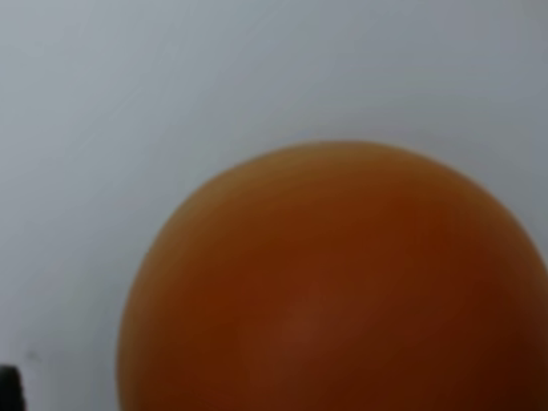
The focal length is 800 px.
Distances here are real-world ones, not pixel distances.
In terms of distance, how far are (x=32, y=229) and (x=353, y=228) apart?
0.067 m

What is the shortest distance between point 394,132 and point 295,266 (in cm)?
5.3

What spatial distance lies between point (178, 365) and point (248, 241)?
0.018 meters

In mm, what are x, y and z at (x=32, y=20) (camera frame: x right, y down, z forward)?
(-41, -32, 140)

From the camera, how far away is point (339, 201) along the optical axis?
104mm

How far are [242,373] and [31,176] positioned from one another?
65 mm

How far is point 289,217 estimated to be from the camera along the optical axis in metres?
0.104

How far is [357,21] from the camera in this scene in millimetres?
141

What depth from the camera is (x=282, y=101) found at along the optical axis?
0.144m

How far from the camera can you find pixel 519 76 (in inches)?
5.55

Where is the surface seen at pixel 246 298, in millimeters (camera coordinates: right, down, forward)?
(-3, 12, 100)

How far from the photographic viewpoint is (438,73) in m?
0.142

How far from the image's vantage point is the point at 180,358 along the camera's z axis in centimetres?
10.2

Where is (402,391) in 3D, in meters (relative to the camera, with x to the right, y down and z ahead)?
(0.015, 0.022, 0.096)

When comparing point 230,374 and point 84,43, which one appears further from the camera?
point 84,43

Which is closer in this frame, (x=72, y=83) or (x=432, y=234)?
(x=432, y=234)

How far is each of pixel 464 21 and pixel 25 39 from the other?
0.076 metres

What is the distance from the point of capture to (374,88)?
143mm

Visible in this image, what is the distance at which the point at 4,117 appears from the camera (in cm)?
14.2

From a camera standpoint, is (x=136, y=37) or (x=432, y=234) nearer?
(x=432, y=234)

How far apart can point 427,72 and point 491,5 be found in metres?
0.016
